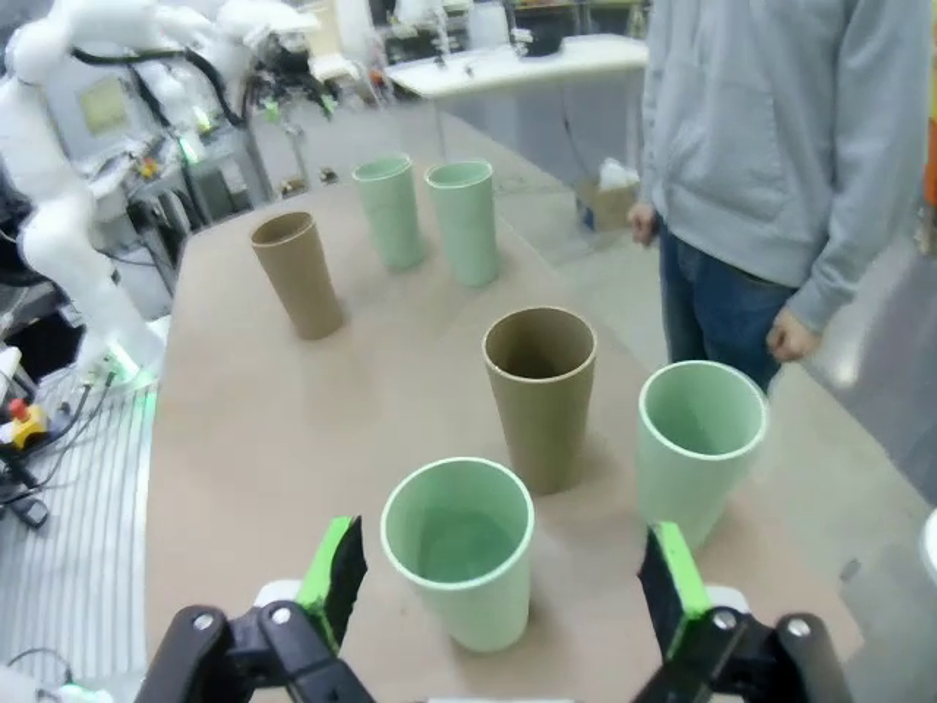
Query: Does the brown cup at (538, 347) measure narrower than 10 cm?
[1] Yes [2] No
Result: [1] Yes
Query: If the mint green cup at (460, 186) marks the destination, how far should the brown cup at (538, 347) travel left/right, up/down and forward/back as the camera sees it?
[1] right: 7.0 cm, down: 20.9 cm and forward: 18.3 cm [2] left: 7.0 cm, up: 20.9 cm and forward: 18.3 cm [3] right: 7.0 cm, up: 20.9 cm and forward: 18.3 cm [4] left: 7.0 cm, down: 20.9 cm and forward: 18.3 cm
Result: [2] left: 7.0 cm, up: 20.9 cm and forward: 18.3 cm
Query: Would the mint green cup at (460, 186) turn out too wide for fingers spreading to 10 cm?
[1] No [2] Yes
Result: [1] No
